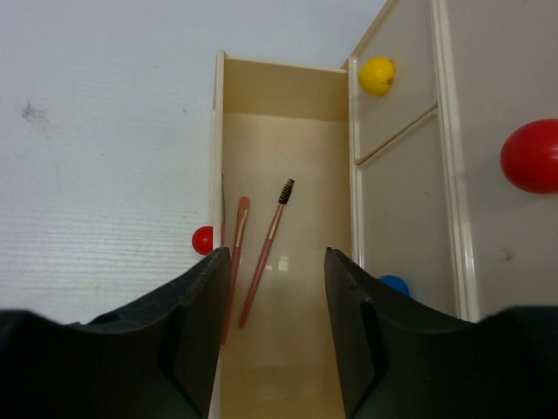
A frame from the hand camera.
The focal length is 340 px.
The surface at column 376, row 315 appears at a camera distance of 2.9 inches.
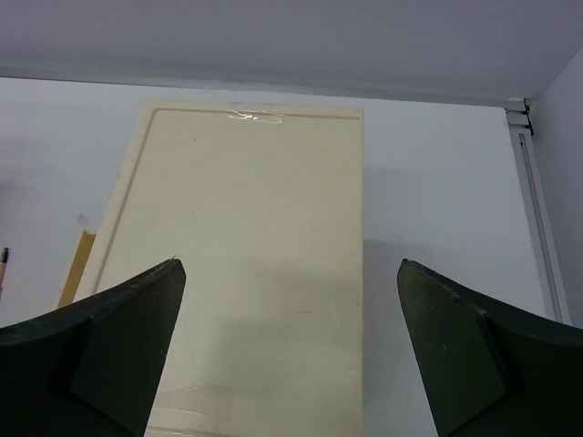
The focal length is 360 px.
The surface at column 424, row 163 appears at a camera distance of 20.7 inches.
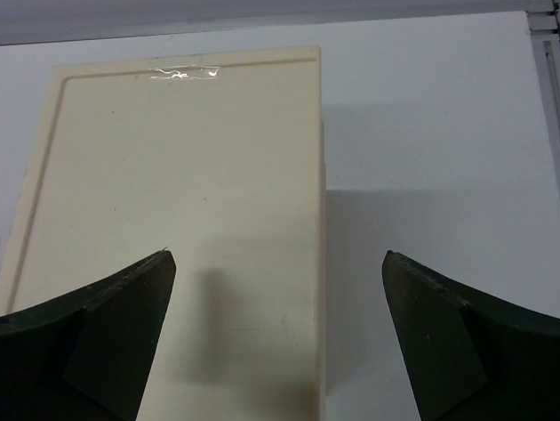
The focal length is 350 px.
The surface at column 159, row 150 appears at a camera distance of 7.6 inches.
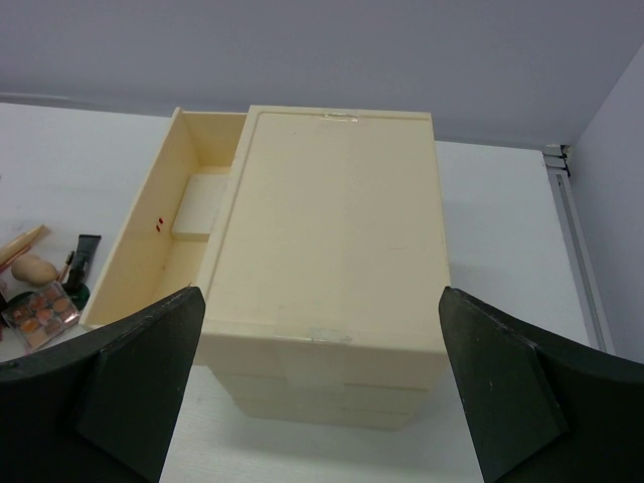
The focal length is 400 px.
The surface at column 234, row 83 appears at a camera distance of 27.3 inches.
